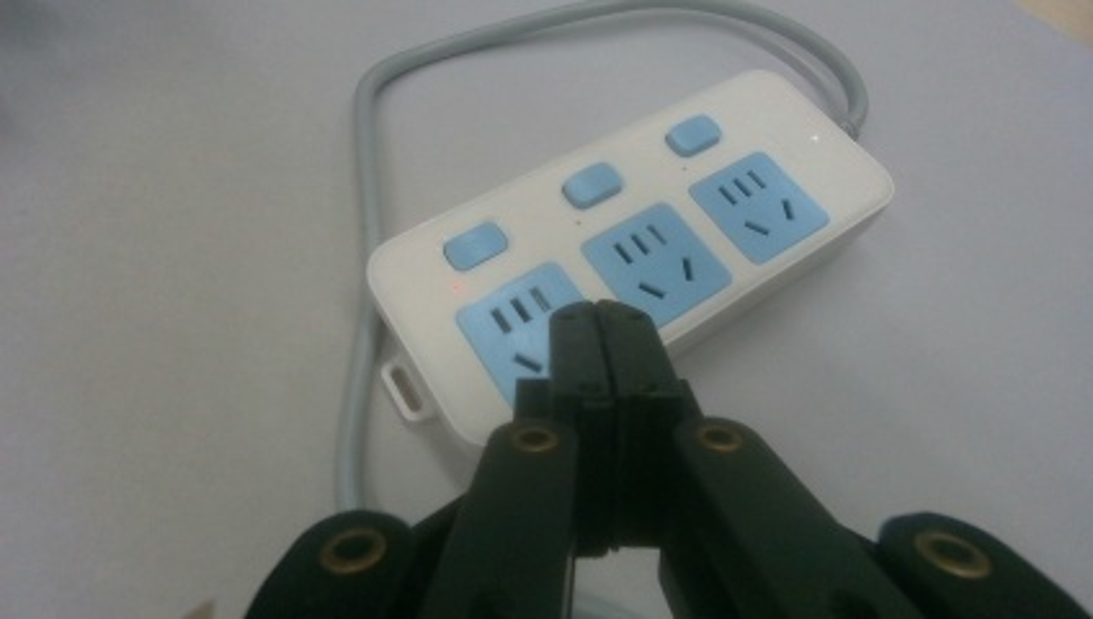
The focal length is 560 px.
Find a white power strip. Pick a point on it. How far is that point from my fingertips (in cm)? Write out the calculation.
Where the fingertips would meet: pixel (589, 341), depth ~ 11.2 cm
White power strip: pixel (676, 217), depth ~ 17.4 cm
Ahead = object depth - fingertip depth = 17.4 - 11.2 = 6.2 cm
Right of the fingertips ~ 3.2 cm
Down from the fingertips ~ -3.5 cm
Straight-line distance = sqrt(ahead**2 + right**2 + down**2) = sqrt(6.2**2 + 3.2**2 + (-3.5)**2) = 7.8 cm
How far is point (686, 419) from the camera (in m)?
0.076
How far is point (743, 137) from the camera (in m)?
0.192
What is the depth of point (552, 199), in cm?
17.5
